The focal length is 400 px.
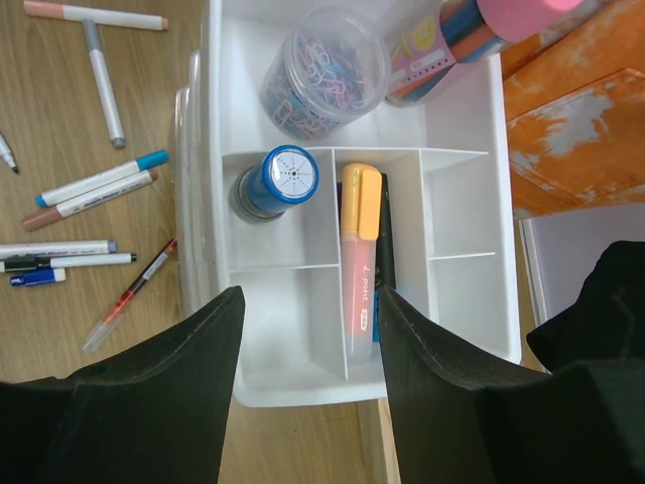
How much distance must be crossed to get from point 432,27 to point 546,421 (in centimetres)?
22.9

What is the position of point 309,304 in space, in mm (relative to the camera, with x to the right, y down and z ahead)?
(-9, 37, 244)

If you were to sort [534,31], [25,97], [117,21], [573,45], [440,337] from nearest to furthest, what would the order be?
[440,337], [534,31], [573,45], [25,97], [117,21]

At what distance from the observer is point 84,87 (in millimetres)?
380

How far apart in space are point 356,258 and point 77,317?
0.965 ft

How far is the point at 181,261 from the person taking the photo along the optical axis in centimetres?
39.5

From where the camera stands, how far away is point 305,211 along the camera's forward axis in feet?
0.81

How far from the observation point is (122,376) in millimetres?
72

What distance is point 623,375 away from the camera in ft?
0.11

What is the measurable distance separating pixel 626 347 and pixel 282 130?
247 mm

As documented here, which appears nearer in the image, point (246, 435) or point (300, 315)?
point (300, 315)

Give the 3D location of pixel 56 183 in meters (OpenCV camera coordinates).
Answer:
(-0.252, -0.057, 0.367)

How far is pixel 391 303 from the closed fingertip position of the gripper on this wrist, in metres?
0.04

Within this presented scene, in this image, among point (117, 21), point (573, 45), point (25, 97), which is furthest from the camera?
point (117, 21)

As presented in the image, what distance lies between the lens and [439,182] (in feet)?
0.92

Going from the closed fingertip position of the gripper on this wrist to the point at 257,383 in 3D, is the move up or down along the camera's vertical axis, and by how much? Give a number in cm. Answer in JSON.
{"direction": "down", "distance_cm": 5.6}

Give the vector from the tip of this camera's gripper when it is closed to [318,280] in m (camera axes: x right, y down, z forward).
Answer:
(0.002, 0.002, 0.082)

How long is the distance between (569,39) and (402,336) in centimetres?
24.7

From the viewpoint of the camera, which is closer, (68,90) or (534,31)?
(534,31)

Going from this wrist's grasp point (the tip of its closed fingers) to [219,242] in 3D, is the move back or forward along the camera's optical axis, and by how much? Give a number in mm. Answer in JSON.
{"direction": "forward", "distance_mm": 57}

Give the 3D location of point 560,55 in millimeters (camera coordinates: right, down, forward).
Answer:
(153, -122, 253)

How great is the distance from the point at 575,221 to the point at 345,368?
52.0 cm

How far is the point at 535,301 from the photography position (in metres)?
0.62

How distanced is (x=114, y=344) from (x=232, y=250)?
0.24 metres

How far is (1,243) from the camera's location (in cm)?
34.8

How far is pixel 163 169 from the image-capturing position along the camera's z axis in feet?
1.33
